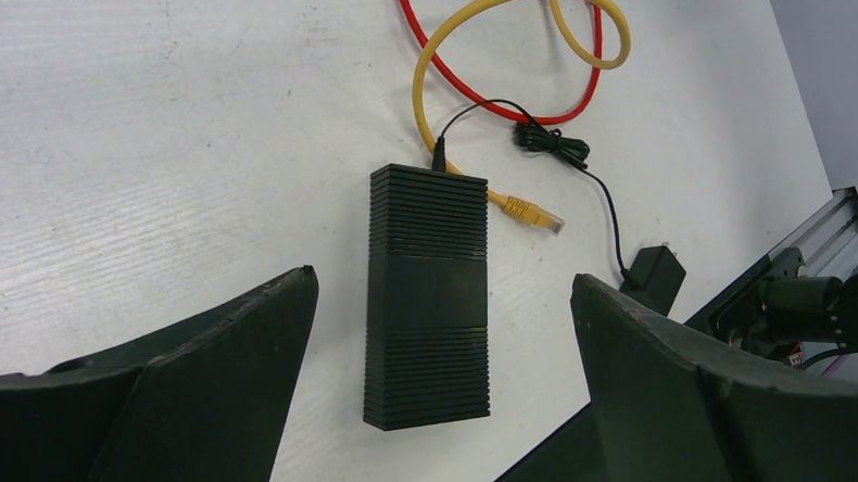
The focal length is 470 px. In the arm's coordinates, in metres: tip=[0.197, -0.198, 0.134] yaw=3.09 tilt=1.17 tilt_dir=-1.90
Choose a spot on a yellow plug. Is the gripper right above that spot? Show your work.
Yellow plug: at (526, 211)
Going straight down, the gripper lands at: (324, 297)
Error right in the image ~ 0.129 m
Error up in the image ~ 0.062 m
Image right, in the arm's axes = (cos(yaw), sin(yaw)) = (cos(3.09), sin(3.09)) = (-0.999, 0.052)
Image up, in the arm's axes = (-sin(yaw), cos(yaw)) = (-0.052, -0.999)
Move = error right * image right + error up * image up = 0.129 * (-0.999, 0.052) + 0.062 * (-0.052, -0.999) = (-0.132, -0.055) m
New position = tip + move = (0.197, -0.198) + (-0.132, -0.055) = (0.065, -0.253) m
Length of the move = sqrt((-0.132)**2 + (-0.055)**2) = 0.143 m
Lined up (within 0.02 m)? 0.143 >= 0.02, so no
